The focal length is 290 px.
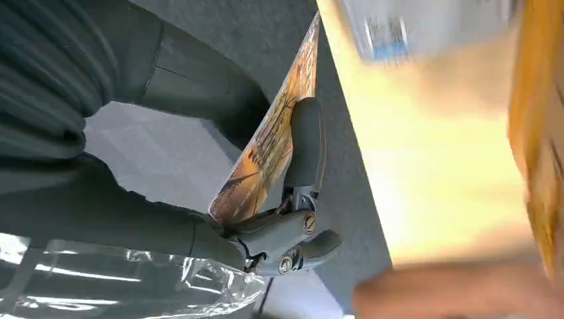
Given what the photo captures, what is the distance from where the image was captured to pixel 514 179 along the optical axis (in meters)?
0.26

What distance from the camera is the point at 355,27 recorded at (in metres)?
0.18

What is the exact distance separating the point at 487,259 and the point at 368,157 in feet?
0.81

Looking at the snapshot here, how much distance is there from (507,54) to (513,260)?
314mm

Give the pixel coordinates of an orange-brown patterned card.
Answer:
(265, 155)

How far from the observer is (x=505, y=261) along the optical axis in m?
0.38

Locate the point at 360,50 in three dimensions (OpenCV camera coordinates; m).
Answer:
(0.053, -0.076, 0.196)

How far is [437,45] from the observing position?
17.9 cm

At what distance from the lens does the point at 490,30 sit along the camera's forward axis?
0.545 feet

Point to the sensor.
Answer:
[389, 29]

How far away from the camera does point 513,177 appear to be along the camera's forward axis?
0.846 ft

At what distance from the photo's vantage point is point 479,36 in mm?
171

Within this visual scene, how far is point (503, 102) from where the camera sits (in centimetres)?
20.4

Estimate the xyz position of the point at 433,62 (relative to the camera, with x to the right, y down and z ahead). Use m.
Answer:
(0.105, -0.069, 0.199)
